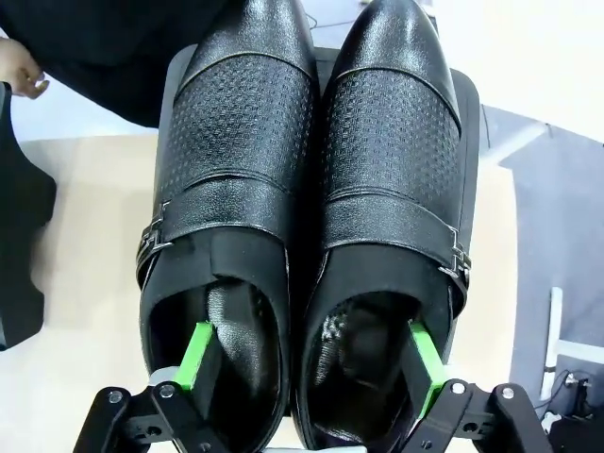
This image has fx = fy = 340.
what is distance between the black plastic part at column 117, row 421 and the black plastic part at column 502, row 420 11.2 cm
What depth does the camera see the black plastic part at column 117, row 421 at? Its depth is about 7.7 cm.
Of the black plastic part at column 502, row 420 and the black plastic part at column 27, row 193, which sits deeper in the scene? The black plastic part at column 27, row 193 lies farther out.
